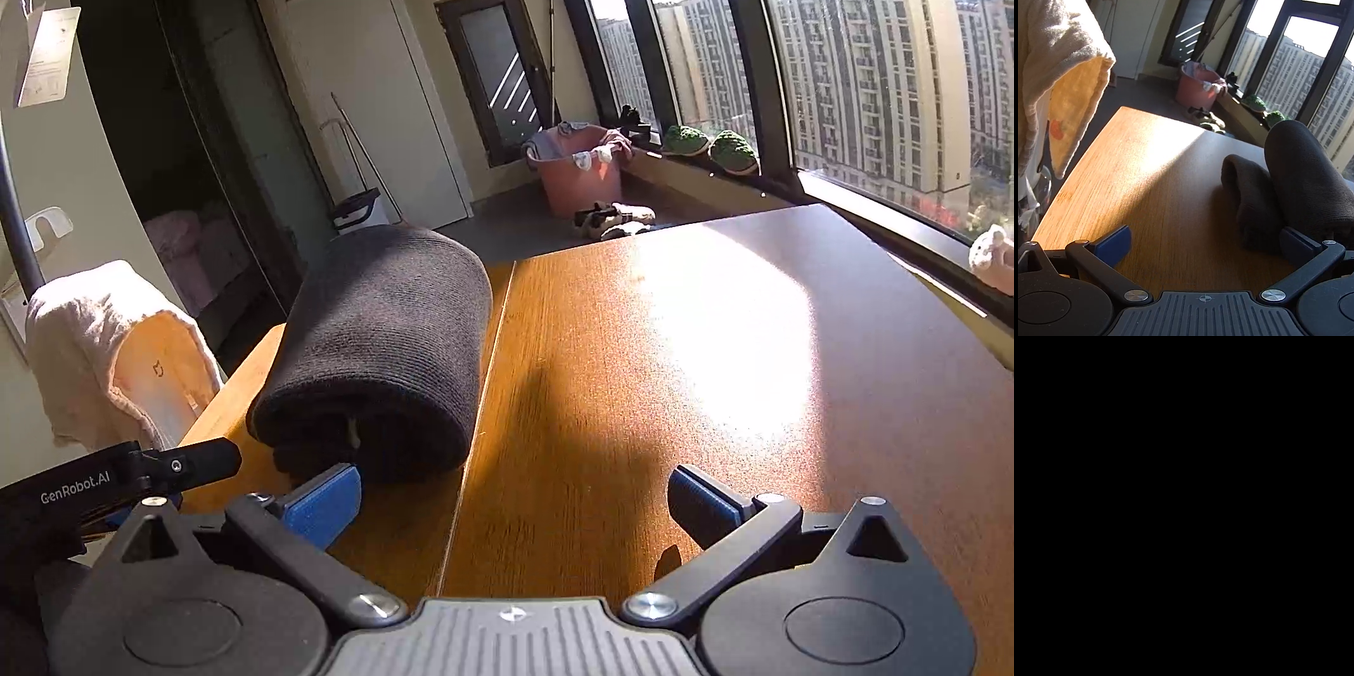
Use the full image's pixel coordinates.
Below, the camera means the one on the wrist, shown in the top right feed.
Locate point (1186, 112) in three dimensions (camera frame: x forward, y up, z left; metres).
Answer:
(1.706, 0.411, -0.001)

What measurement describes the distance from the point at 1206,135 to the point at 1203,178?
0.343 ft

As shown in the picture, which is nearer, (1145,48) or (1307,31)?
(1307,31)

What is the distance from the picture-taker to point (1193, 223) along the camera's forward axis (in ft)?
0.58

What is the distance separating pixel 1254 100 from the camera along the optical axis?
1.70 meters

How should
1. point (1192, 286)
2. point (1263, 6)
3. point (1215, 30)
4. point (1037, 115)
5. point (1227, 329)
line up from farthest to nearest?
1. point (1215, 30)
2. point (1263, 6)
3. point (1037, 115)
4. point (1192, 286)
5. point (1227, 329)

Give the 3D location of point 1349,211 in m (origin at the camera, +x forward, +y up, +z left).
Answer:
(0.134, -0.031, -0.116)

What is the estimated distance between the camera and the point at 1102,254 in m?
0.10

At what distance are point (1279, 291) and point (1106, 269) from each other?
2.36 inches

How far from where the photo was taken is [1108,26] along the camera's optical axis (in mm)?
1683

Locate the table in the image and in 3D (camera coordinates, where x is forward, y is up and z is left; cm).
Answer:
(1148, 184), at (19.8, -1.4, 3.3)

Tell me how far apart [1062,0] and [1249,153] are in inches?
11.44

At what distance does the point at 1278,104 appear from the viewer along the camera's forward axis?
1563mm

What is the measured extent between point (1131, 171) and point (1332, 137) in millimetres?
1333

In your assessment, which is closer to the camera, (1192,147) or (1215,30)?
(1192,147)

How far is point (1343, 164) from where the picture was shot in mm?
1088

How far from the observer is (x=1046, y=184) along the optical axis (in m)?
0.27

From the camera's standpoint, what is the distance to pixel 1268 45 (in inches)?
63.52

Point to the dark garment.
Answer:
[1312, 184]
